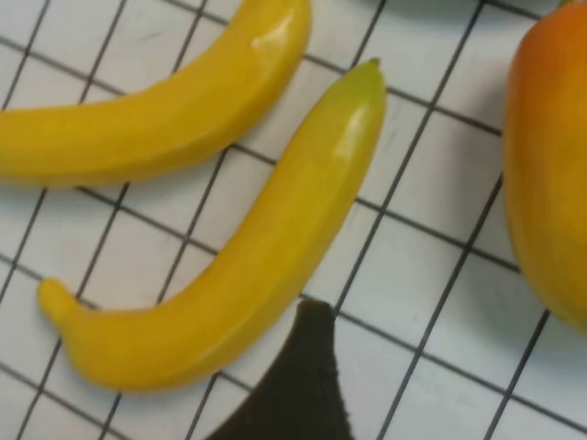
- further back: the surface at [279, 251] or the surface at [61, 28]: surface at [61, 28]
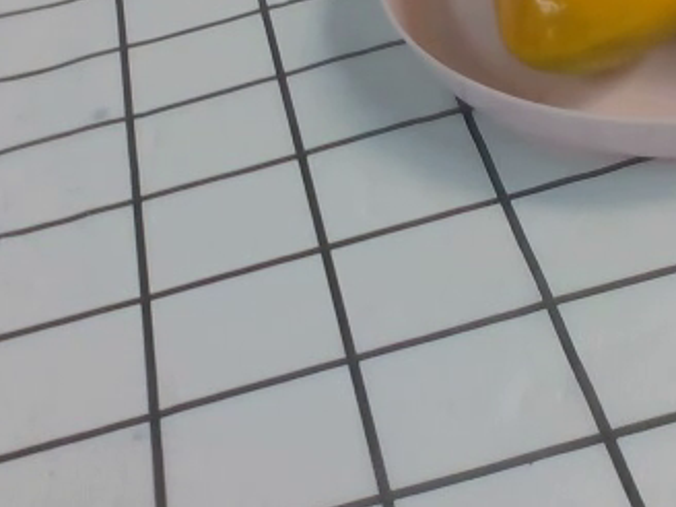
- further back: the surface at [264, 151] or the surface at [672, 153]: surface at [264, 151]
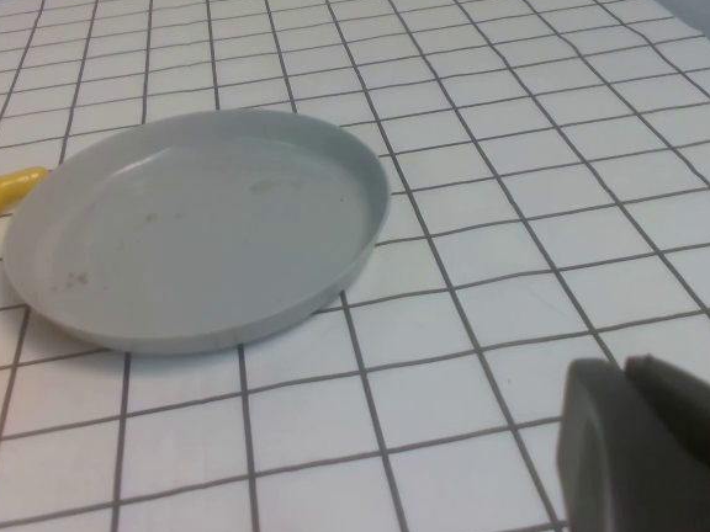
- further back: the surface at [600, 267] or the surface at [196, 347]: surface at [600, 267]
